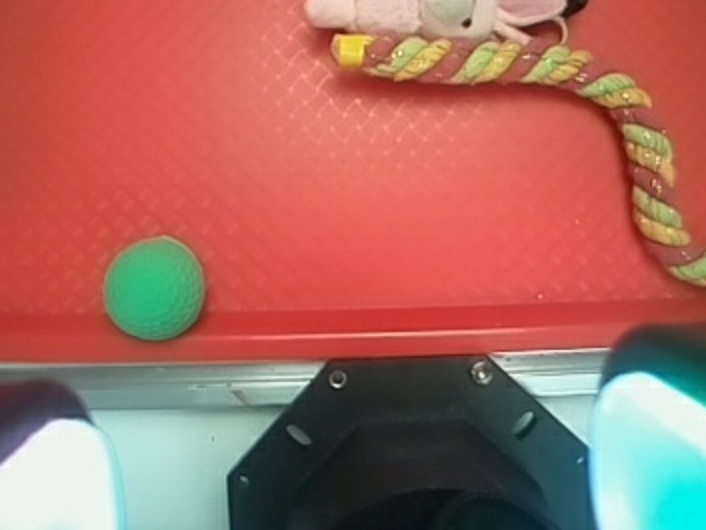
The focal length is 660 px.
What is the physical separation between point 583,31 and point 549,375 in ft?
0.50

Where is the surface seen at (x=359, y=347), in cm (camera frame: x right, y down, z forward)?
(0.2, 3.4, 27.8)

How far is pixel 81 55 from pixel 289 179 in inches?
4.25

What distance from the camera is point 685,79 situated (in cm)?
28.3

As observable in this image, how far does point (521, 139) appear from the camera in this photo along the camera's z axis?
0.28 m

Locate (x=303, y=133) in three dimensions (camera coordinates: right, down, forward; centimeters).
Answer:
(-2.2, -5.7, 28.4)

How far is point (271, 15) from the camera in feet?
0.92

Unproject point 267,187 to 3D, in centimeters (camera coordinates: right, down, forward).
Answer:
(-3.7, -3.3, 28.5)

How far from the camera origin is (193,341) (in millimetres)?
276

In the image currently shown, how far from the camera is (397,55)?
0.25 meters

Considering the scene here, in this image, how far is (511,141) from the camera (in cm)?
28.4

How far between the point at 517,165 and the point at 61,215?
20.0cm

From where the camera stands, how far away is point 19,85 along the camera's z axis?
0.28 m

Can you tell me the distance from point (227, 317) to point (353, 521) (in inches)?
4.30

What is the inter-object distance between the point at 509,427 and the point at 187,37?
0.21 metres

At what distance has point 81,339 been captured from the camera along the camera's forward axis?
0.909 ft

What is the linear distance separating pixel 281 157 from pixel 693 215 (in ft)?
0.60

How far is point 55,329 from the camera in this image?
28.2cm
